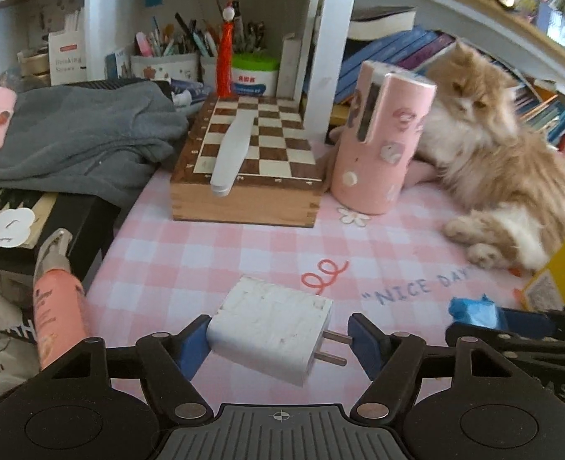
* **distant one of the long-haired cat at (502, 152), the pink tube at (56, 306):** long-haired cat
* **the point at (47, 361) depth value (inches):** 5.3
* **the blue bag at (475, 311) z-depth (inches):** 6.7
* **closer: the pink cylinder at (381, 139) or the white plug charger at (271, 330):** white plug charger
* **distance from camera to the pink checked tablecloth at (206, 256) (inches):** 10.5
